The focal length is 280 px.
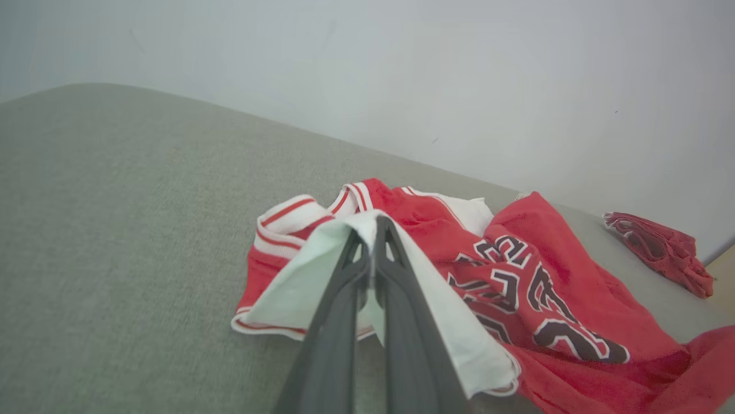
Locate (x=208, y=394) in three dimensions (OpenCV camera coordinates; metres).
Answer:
(-0.080, 0.088, 0.135)

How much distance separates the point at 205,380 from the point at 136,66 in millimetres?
589

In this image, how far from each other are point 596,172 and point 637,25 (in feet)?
1.084

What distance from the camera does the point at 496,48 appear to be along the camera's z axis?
1.716ft

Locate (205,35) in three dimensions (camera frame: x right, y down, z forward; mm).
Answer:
(-279, -315, 464)

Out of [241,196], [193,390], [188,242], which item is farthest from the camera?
[241,196]

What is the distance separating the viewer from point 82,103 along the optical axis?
29.4cm

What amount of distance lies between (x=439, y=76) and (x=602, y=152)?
475mm

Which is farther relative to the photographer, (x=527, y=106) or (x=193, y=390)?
(x=527, y=106)

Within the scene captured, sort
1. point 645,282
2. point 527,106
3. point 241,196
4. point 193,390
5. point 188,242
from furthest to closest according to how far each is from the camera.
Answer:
point 527,106, point 645,282, point 241,196, point 188,242, point 193,390

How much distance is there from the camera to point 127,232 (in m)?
0.180

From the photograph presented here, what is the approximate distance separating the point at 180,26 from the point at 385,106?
0.383 meters

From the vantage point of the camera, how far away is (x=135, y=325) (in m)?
0.144

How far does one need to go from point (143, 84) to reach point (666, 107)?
1125 mm

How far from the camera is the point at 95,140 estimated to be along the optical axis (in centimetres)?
24.2

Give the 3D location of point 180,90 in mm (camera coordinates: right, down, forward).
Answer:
(-348, -239, 506)

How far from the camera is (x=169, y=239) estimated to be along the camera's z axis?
0.186 meters

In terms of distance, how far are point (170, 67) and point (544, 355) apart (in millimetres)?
669

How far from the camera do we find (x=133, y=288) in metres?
0.157

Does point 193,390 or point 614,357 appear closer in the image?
point 193,390

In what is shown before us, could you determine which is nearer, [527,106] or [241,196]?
[241,196]

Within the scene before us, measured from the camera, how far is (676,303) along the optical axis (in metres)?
0.368

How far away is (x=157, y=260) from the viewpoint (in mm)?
173
